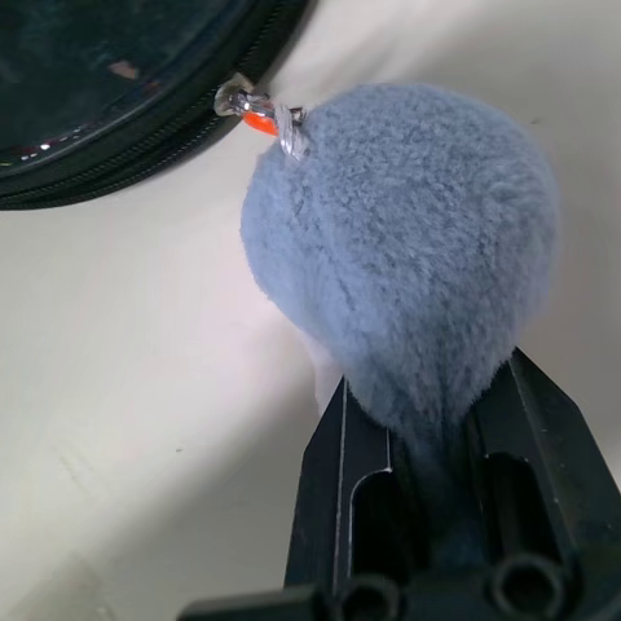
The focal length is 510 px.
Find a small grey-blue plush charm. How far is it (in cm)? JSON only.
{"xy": [401, 242], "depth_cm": 6.6}
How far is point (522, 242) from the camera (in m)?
0.07
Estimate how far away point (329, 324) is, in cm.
6.9
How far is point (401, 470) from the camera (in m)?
0.07
